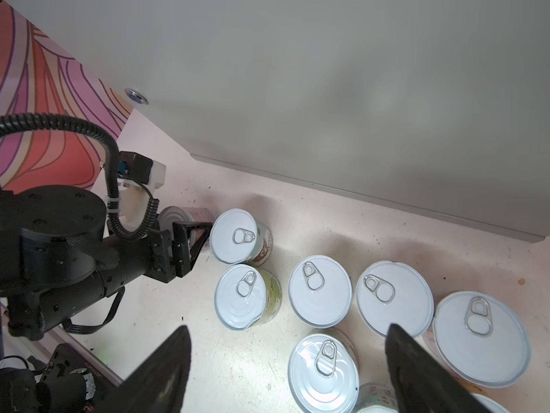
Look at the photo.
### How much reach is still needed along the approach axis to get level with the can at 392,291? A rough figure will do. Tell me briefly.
118 mm forward.

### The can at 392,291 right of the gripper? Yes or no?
yes

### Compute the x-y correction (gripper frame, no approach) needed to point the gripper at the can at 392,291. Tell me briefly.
You'd move 118 mm right and 99 mm down.

